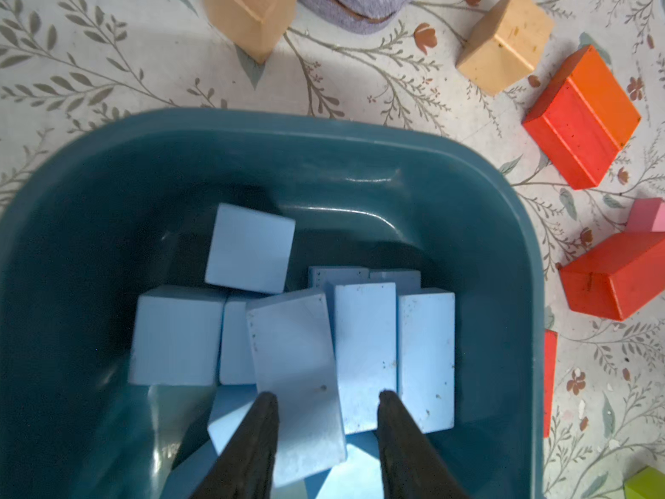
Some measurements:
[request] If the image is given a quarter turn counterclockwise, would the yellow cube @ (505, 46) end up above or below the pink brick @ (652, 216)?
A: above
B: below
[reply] B
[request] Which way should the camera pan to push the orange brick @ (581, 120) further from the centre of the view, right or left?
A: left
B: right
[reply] A
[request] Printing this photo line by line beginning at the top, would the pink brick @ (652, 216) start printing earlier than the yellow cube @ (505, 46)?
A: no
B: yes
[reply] A
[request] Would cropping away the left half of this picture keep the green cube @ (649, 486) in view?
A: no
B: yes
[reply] B
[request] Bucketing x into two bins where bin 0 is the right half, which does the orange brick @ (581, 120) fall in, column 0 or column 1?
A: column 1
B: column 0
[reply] B
